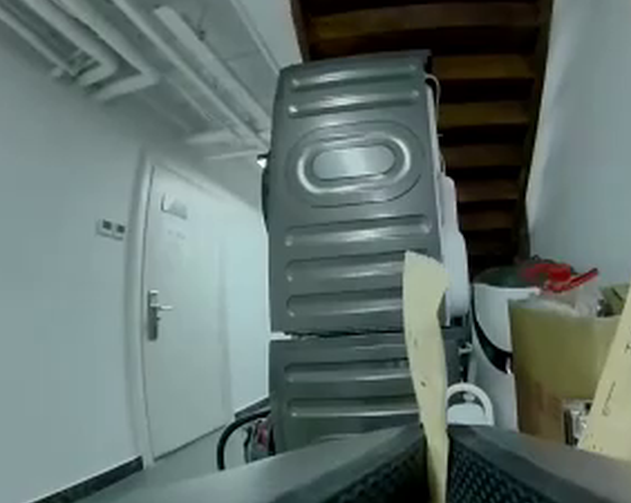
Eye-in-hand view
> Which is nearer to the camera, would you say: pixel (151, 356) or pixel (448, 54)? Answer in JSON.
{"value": "pixel (448, 54)"}
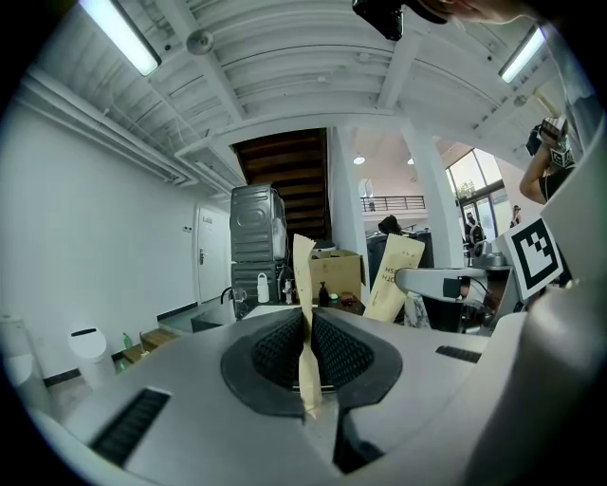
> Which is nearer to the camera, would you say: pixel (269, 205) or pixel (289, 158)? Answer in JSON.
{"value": "pixel (269, 205)"}
